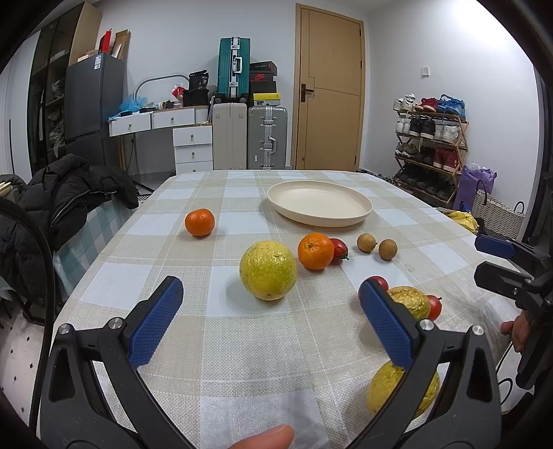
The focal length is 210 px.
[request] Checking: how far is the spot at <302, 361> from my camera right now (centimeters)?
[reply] Roughly 13.7 cm from the viewpoint.
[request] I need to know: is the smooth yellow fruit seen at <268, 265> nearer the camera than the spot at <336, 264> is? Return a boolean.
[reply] True
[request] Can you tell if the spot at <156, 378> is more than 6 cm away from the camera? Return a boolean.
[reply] True
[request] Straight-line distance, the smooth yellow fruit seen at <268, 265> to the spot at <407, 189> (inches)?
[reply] Around 87.0 in.
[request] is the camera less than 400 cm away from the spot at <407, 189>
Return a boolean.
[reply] True
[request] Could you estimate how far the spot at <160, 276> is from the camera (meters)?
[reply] Around 0.217 m.
